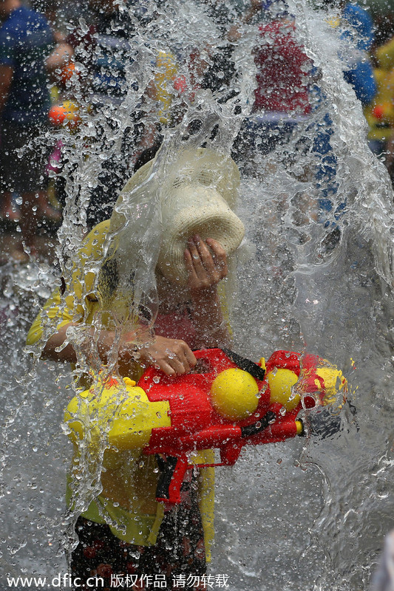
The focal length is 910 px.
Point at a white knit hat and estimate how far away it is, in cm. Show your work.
Position in the image: (192, 205)
Endpoints: (165, 276), (211, 151)
Size in pixels = sqrt((211 - 165)^2 + (276 - 151)^2) = 133 px
Real size: about 31.2 cm
Distance from the camera = focal length * real size / size in pixels = 910 * 31.2 / 133 = 213.5 cm
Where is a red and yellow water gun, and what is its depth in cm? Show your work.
Position in the image: (205, 408)
Endpoints: (69, 433), (344, 382)
Size in pixels = sqrt((344 - 69)^2 + (433 - 382)^2) = 280 px
Real size: about 64.2 cm
Distance from the camera = focal length * real size / size in pixels = 910 * 64.2 / 280 = 208.7 cm
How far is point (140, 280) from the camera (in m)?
2.128
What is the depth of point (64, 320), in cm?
228.0
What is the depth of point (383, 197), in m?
2.569
